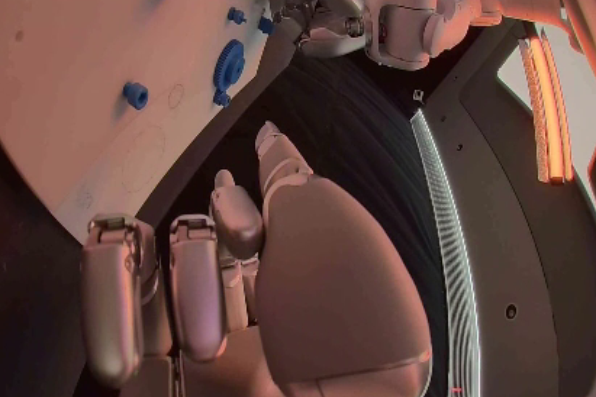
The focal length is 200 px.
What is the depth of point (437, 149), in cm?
190.0
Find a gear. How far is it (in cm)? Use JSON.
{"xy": [232, 63], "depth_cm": 23.3}
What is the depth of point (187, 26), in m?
0.130
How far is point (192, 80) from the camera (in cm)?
18.9
